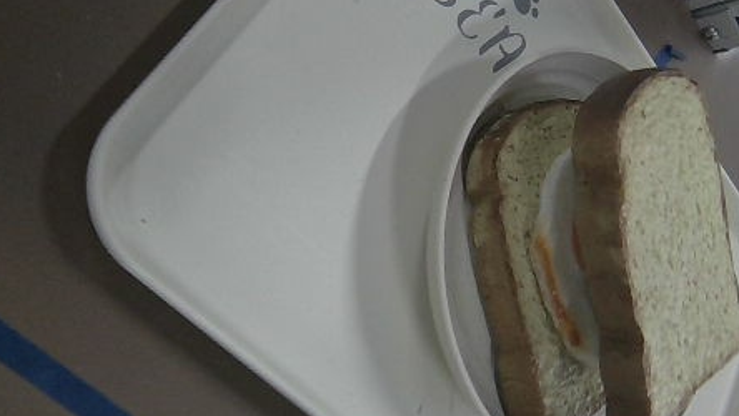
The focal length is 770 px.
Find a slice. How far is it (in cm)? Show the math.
Pixel: (649, 210)
Edge pixels: (628, 74), (682, 409)
Size in pixels = sqrt((682 - 628)^2 + (409 - 74)^2) = 339 px
Actual size ≈ 14.4 cm
Distance from the camera = focal length * actual size / size in pixels = 770 * 14.4 / 339 = 32.7 cm
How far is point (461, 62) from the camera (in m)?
0.34
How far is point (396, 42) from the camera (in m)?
0.32
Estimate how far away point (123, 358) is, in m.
0.25
